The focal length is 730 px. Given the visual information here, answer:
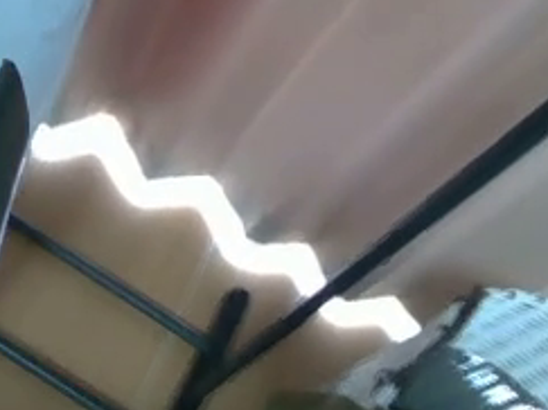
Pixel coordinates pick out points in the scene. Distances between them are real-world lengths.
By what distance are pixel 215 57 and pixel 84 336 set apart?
43.4cm

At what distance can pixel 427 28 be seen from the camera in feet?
3.06

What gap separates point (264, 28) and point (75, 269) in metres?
0.43

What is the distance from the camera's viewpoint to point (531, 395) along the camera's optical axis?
96.2 centimetres

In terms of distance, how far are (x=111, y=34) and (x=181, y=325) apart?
1.442 ft

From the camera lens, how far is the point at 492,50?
3.125ft

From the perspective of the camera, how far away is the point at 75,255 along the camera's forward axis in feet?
3.48

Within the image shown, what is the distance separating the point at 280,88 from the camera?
3.531 ft

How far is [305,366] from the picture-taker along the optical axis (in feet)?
3.92

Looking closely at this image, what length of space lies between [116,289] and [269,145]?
0.33m

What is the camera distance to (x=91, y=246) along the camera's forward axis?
107.6 cm

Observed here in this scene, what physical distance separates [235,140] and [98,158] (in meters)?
0.22

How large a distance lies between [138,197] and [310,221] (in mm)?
302

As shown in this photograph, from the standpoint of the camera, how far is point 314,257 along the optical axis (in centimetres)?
126.9

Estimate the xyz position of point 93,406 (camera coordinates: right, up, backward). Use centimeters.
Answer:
(-23.3, -26.0, -96.8)

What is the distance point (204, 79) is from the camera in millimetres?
1097

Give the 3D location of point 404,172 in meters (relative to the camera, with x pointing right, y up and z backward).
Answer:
(0.206, 0.053, -1.173)

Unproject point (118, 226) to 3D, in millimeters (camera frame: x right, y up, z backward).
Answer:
(-236, -32, -1114)
